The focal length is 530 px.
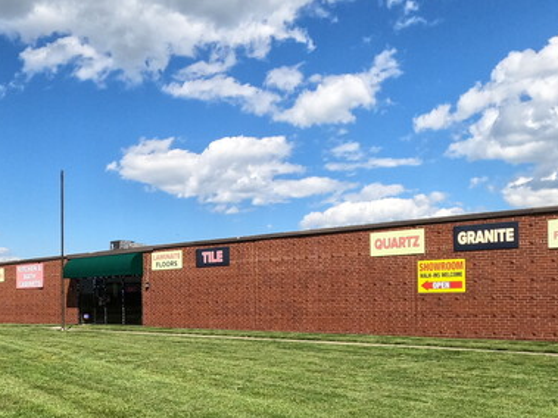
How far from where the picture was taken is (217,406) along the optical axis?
25.1 ft

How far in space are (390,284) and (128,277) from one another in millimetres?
19131

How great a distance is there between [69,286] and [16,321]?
655 centimetres

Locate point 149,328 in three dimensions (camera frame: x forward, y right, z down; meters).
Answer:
(27.42, -6.97, 6.52)

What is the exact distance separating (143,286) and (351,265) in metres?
13.2

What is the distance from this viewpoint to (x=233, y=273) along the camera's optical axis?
26.7 meters

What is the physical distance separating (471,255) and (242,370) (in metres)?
11.9

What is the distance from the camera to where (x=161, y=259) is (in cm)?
2959

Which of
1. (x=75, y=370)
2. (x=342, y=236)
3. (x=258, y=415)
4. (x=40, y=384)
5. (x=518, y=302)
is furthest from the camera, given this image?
(x=342, y=236)

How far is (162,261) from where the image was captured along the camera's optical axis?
96.9 feet

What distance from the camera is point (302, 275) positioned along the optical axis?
79.6 ft

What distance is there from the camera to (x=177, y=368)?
11.7 m

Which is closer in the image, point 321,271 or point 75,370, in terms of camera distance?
point 75,370

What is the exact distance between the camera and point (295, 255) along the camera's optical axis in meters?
24.6

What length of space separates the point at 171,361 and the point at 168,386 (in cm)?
368

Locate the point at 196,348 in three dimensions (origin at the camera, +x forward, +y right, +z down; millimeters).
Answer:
(16517, -2674, 4541)

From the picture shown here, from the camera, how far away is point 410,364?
1278 centimetres

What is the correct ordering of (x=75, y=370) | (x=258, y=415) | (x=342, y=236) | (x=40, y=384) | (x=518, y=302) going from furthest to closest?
(x=342, y=236) → (x=518, y=302) → (x=75, y=370) → (x=40, y=384) → (x=258, y=415)

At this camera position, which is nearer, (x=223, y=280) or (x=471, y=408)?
(x=471, y=408)

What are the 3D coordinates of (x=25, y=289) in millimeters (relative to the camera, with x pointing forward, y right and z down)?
(36688, -18301, 5890)

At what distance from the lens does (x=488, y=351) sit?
15.7 meters

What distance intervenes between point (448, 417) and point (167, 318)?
23.4 m

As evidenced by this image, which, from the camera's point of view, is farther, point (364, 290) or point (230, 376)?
point (364, 290)
